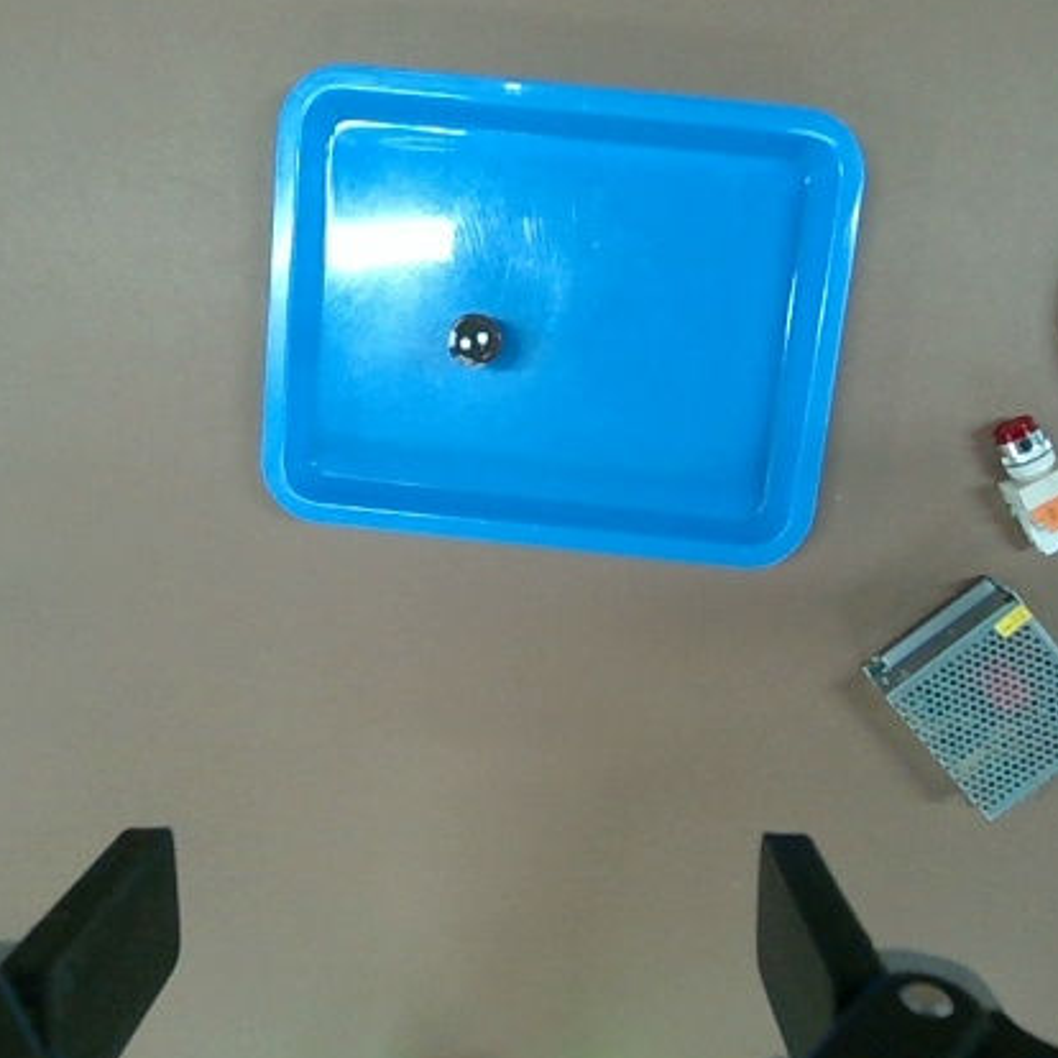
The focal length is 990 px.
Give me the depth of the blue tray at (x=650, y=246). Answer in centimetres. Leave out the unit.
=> 59.2
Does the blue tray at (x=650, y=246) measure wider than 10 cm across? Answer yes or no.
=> Yes.
